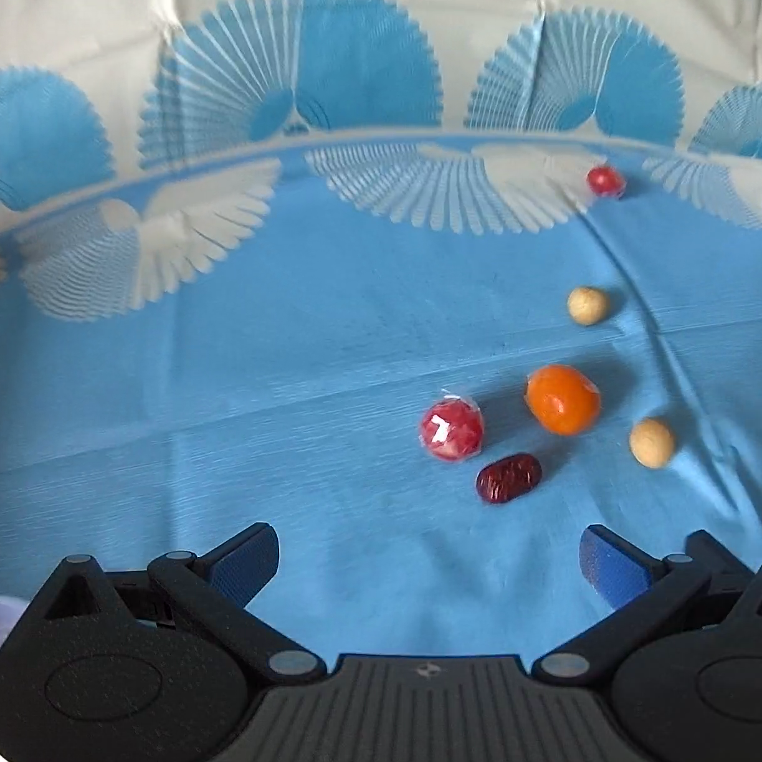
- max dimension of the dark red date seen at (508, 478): 0.03 metres
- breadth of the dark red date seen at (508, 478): 0.02 metres
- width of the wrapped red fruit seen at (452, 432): 0.03 metres
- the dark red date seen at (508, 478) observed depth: 0.21 metres
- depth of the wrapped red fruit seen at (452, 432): 0.21 metres
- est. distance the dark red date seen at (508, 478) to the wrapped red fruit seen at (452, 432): 0.03 metres
